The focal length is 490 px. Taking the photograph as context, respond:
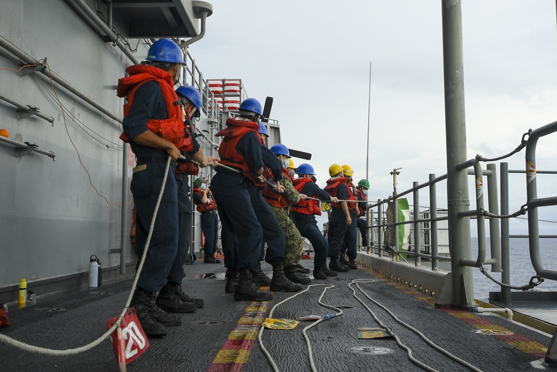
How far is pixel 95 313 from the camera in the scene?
438cm

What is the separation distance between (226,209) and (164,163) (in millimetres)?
1814

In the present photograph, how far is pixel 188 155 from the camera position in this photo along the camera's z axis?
4133mm

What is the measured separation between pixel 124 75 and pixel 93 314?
4844 millimetres

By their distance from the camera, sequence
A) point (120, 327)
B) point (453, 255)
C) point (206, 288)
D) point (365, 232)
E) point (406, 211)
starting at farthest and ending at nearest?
point (365, 232), point (406, 211), point (206, 288), point (453, 255), point (120, 327)

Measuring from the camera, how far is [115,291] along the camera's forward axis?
5.99 meters

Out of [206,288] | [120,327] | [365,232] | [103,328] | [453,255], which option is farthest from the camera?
[365,232]

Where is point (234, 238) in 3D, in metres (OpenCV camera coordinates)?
(-0.56, 0.66, 6.18)

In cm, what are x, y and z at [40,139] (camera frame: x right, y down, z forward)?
(-265, -52, 549)

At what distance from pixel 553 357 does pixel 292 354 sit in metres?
1.40

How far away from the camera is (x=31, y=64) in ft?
17.1

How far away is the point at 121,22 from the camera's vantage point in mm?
8000

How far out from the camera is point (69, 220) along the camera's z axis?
244 inches

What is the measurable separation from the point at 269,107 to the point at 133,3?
6.09 meters

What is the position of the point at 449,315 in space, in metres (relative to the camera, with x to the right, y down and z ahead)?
(1.47, 1.11, 4.22)

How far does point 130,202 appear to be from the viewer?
8398 millimetres

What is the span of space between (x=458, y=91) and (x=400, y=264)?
131 inches

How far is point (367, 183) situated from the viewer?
1408 centimetres

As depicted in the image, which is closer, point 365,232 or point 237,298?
point 237,298

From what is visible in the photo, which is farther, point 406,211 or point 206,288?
point 406,211

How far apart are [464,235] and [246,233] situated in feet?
7.37

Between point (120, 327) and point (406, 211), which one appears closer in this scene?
point (120, 327)

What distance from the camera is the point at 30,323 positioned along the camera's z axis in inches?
153
